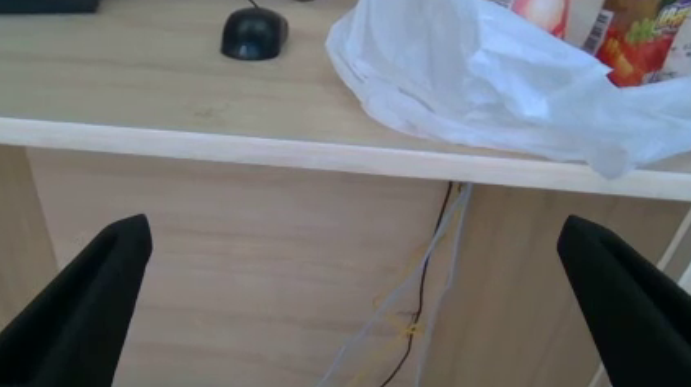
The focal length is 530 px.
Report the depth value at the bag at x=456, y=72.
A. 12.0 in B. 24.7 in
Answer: A.
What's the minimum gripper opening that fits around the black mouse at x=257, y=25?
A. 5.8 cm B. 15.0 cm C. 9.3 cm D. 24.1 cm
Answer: A.
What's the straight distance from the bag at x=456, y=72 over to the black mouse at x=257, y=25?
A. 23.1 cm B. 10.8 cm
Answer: A.
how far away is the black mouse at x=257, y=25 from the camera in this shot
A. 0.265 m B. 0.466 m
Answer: B.
